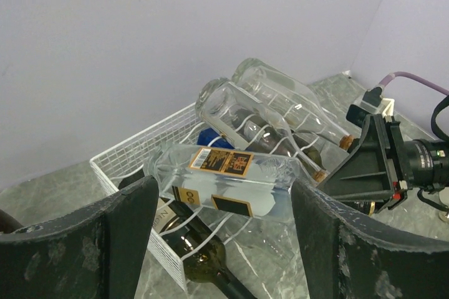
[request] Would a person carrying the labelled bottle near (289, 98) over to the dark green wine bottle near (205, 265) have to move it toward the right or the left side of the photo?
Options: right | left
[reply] left
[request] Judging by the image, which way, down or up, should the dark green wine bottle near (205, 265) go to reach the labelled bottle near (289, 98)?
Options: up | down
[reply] up
